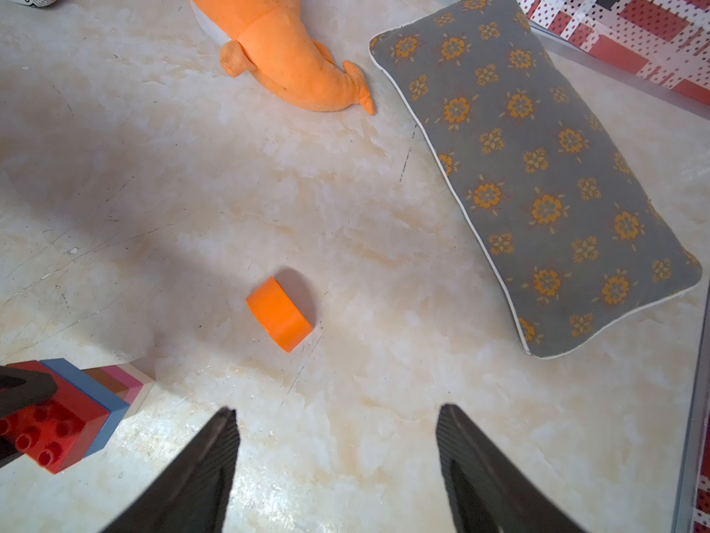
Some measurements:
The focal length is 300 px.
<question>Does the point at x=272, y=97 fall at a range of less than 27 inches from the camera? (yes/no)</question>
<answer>yes</answer>
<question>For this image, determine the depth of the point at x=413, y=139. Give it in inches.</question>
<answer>13.6 inches</answer>
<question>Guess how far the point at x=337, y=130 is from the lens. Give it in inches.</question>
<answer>13.4 inches</answer>
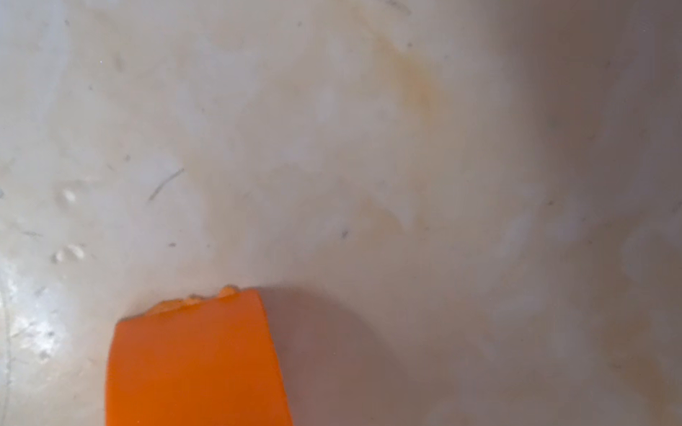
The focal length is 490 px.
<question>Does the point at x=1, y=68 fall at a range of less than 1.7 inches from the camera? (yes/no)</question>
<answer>no</answer>
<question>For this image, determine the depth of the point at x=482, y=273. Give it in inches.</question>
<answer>4.6 inches</answer>
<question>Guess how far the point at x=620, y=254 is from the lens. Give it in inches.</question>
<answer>5.0 inches</answer>
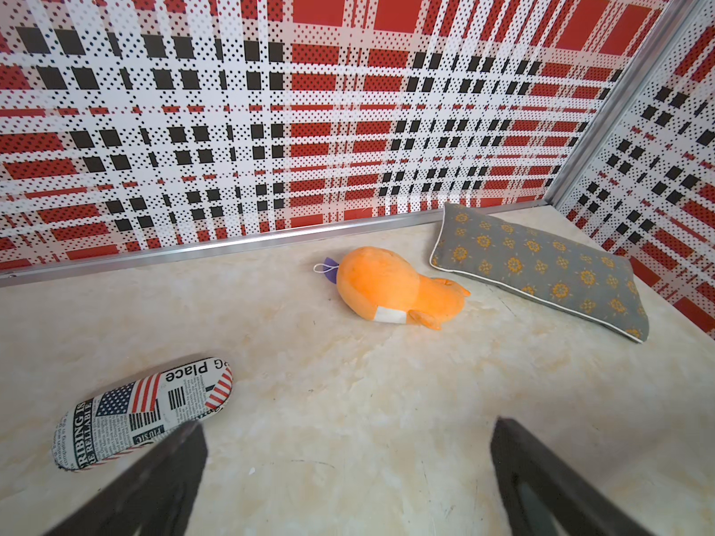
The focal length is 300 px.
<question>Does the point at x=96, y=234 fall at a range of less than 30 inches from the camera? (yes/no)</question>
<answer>yes</answer>
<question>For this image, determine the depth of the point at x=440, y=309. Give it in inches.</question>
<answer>17.3 inches</answer>
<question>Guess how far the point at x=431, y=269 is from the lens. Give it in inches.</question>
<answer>22.0 inches</answer>
